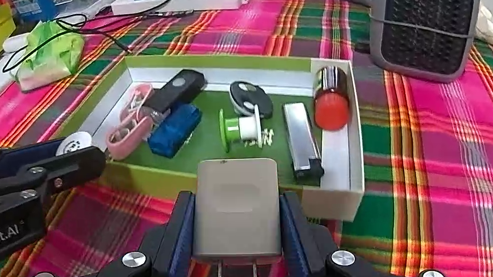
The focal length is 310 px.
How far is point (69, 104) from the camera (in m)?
0.330
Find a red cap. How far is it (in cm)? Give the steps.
Position in the image: (331, 107)
Opposite edges: (331, 92), (331, 130)
Size in pixels = 130 - 92 = 38 px
Real size ≈ 3.1 cm
Distance = focal length · real size / size in pixels = 310 · 3.1 / 38 = 25.3 cm
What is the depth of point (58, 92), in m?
0.353
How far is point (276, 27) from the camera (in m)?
0.412
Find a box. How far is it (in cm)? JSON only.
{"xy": [287, 78], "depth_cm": 29.2}
